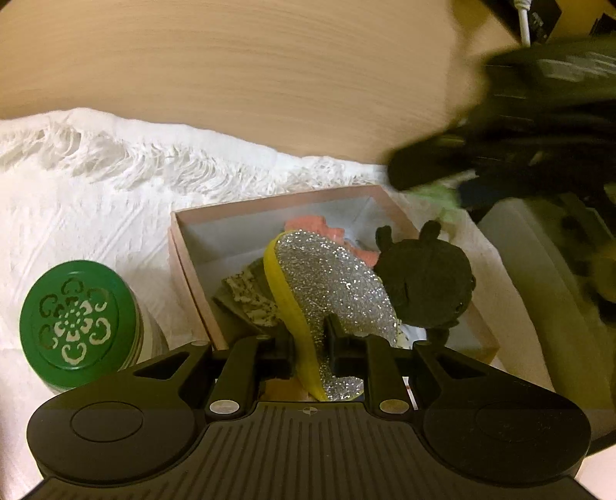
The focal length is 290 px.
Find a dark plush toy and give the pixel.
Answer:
(427,277)

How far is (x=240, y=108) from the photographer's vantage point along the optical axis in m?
0.207

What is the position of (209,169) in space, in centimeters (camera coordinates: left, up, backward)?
(7.7, 6.6, -19.8)

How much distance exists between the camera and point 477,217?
32.1 cm

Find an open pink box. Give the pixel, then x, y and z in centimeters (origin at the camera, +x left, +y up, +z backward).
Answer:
(193, 269), at (6.4, -0.7, -14.3)

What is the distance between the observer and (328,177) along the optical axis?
0.248m

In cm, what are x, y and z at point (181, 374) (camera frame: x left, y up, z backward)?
(3.7, -3.3, -7.0)

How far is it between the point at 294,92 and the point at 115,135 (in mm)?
146

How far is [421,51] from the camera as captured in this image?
20.3 cm

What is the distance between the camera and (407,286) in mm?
186

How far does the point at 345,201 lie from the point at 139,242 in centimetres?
17.3

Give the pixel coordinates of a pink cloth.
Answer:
[319, 227]

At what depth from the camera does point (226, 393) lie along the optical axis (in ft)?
0.215

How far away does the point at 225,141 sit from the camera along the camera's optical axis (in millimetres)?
209

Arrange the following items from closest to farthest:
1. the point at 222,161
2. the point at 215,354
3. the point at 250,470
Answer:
the point at 250,470 → the point at 215,354 → the point at 222,161

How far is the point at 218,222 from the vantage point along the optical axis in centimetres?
18.6

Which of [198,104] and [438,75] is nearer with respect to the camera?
[198,104]

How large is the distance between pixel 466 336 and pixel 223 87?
28.2cm

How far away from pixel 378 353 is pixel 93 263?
12.6 cm

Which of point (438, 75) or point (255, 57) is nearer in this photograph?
point (255, 57)

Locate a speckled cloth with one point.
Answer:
(250, 295)

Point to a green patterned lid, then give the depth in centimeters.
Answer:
(73, 323), 8.5 centimeters

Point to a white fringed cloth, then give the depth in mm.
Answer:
[96,192], 149 mm
